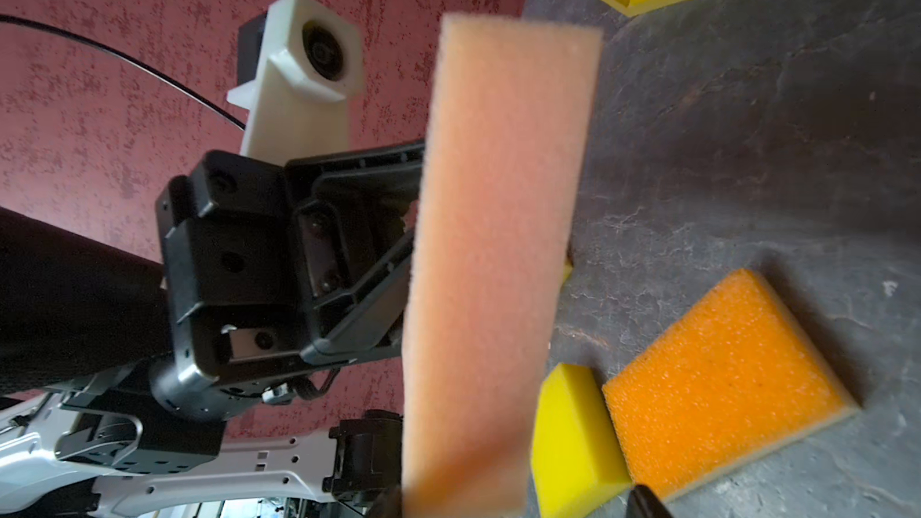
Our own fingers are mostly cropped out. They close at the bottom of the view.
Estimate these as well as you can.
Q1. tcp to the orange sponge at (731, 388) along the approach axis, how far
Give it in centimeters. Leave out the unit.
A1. 8.1

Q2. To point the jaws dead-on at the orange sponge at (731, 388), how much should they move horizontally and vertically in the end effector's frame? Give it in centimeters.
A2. 10.7 to the right, then 3.5 down

